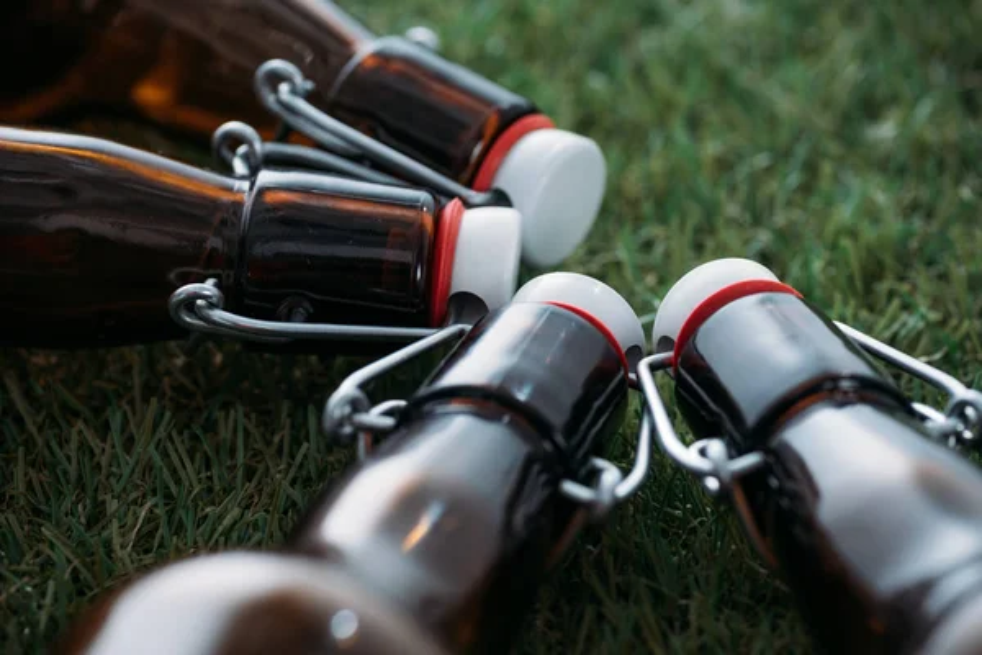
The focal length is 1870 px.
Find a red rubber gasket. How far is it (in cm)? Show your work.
Position in the image: (720, 303)
Endpoints: (671, 354), (781, 282)
Apparent size = √((781 - 671)² + (354 - 282)²) = 131 px
Real size ≈ 2.3 cm
Depth = focal length · real size / apparent size = 1870 · 2.3 / 131 = 32.8 cm
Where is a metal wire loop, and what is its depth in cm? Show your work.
Position in the image: (246, 328)
Endpoints: (167, 305), (436, 331)
Apparent size = √((436 - 167)² + (331 - 305)²) = 270 px
Real size ≈ 4.8 cm
Depth = focal length · real size / apparent size = 1870 · 4.8 / 270 = 33.2 cm
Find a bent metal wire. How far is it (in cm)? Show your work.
Position in the image: (387, 413)
Endpoints: (337, 387), (642, 482)
Apparent size = √((642 - 337)² + (482 - 387)²) = 319 px
Real size ≈ 5.3 cm
Depth = focal length · real size / apparent size = 1870 · 5.3 / 319 = 31.1 cm
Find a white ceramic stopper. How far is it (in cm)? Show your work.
Position in the image: (554, 190)
Endpoints: (549, 266), (555, 130)
Apparent size = √((555 - 549)² + (266 - 130)²) = 136 px
Real size ≈ 2.7 cm
Depth = focal length · real size / apparent size = 1870 · 2.7 / 136 = 37.1 cm
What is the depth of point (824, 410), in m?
0.299
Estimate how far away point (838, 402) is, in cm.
30.1
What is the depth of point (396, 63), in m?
0.391
